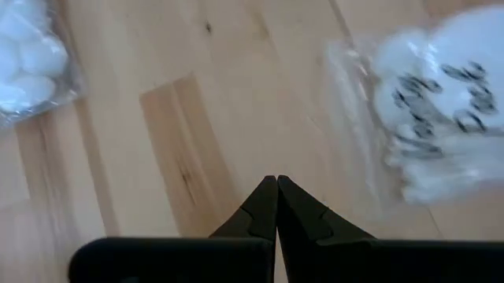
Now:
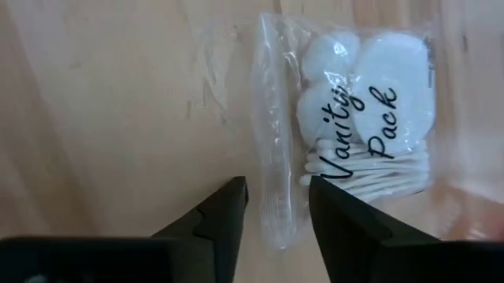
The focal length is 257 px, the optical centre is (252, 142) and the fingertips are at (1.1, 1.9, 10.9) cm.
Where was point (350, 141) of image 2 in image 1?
[433, 121]
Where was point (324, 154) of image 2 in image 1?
[405, 136]
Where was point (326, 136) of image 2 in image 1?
[404, 121]
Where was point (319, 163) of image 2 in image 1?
[401, 144]
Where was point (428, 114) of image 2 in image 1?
out of view
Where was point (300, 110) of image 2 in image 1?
[376, 102]
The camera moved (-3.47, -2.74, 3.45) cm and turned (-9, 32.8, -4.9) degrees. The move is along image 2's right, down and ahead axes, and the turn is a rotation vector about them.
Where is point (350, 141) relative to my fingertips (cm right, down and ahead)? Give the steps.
In image 1: (433, 121)
Lens distortion: small
Without the rotation = (433, 121) rotated by (9, -32.8, 4.9) degrees = (266, 94)
Disparity in x = 266 - 350 = -84 px
Pixels from centre = 266 - 252 = 14 px
Depth = (focal length × move right - pixels from centre × move ahead) / disparity = (257 × (-3.47) - 14 × 3.45) / (-84) = (-891.79 - 48.3) / (-84) = -940.09 / (-84) = 11.2 cm
Right of the camera = (x - centre x) × depth / focal length = (350 - 252) × 11.2 / 257 = 4.3 cm
Down from the camera = (y - centre y) × depth / focal length = (141 - 142) × 11.2 / 257 = 0.0 cm
From the fingertips = (right, down, depth) - fingertips = (4.3, 0.0, 11.2) - (1.1, 1.9, 10.9) = (3.2, -1.9, 0.3) cm
Would closing now pinch that exact spot? maybe
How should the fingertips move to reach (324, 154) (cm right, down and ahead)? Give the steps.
In image 1: (405, 136)
Lens distortion: small
Without the rotation = (405, 136) rotated by (9, -32.8, 4.9) degrees = (245, 103)
Disparity in x = 245 - 324 = -79 px
Pixels from centre = 245 - 252 = -7 px
Depth = (focal length × move right - pixels from centre × move ahead) / disparity = (257 × (-3.47) - (-7) × 3.45) / (-79) = (-891.79 - (-24.15)) / (-79) = -867.64 / (-79) = 11.0 cm
Right of the camera = (x - centre x) × depth / focal length = (324 - 252) × 11.0 / 257 = 3.1 cm
Down from the camera = (y - centre y) × depth / focal length = (154 - 142) × 11.0 / 257 = 0.5 cm
From the fingertips = (right, down, depth) - fingertips = (3.1, 0.5, 11.0) - (1.1, 1.9, 10.9) = (2.0, -1.4, 0.1) cm
Would closing now pinch that exact spot? maybe
